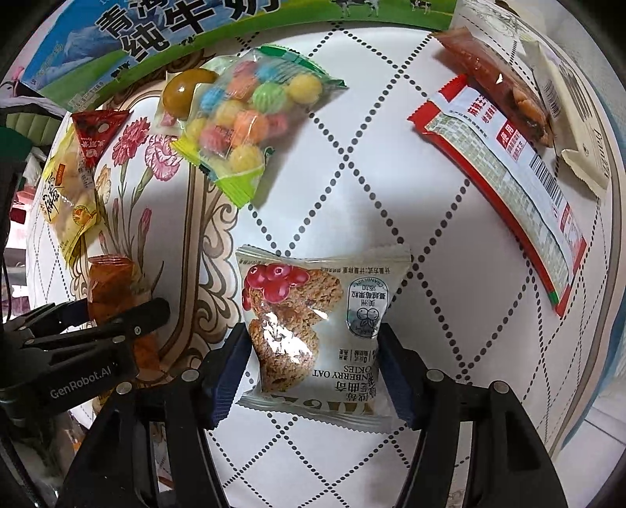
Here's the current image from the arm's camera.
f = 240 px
less depth (the point at (114, 178) vs the point at (261, 449)): The point at (261, 449)
the point at (198, 238) depth from viewpoint: 14 cm
the point at (252, 448)-the point at (271, 315) closer to camera: The point at (271, 315)
range the point at (198, 238) to the point at (261, 449): 15 cm
depth to the point at (353, 209): 11 cm
the point at (378, 176) camera range: 11 cm
point-to-point distance the point at (114, 178)–the point at (353, 209): 22 cm
true distance the point at (252, 448) to the point at (271, 315): 12 cm
